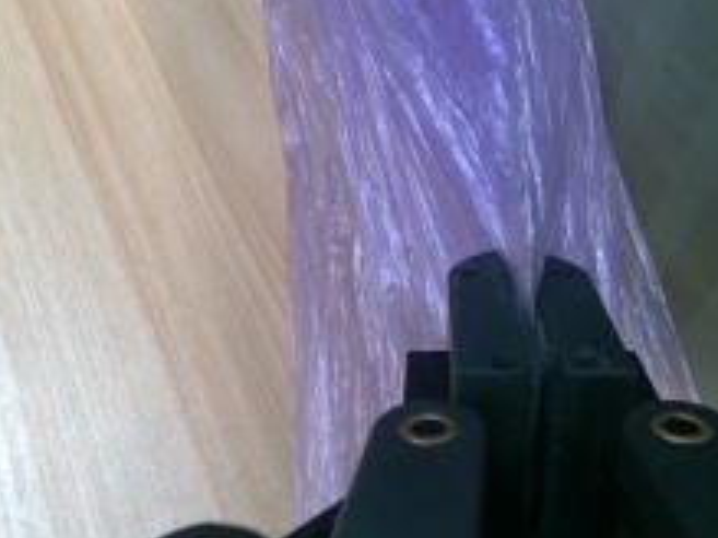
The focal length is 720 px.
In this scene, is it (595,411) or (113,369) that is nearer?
(595,411)

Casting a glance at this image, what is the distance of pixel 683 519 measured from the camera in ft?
0.18

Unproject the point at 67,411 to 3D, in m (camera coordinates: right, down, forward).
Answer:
(-0.057, 0.028, 0.149)

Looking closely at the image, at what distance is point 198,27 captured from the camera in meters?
0.21

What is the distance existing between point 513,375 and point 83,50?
17.7 cm

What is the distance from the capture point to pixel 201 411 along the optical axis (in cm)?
14.9

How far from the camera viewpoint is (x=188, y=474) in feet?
0.47

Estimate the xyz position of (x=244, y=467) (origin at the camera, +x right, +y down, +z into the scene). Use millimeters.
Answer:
(-22, 38, 142)

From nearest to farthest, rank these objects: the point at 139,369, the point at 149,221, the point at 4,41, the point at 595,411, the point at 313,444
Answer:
the point at 595,411
the point at 313,444
the point at 139,369
the point at 149,221
the point at 4,41

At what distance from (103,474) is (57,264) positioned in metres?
0.05

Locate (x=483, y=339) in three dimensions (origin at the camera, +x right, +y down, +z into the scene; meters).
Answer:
(0.014, 0.008, 0.081)

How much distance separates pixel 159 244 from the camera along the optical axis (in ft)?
0.56

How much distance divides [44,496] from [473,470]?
4.16 inches

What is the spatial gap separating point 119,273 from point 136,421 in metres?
0.04

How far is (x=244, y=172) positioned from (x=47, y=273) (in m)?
0.05

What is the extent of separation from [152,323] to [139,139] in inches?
2.15

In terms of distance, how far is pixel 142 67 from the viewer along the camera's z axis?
204 mm

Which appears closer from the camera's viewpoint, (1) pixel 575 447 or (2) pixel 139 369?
(1) pixel 575 447

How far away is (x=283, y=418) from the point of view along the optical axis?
0.15 metres

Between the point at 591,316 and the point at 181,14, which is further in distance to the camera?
the point at 181,14

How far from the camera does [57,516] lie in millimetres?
138

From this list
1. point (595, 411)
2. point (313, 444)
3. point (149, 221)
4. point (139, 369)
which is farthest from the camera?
point (149, 221)

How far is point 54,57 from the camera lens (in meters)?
0.21
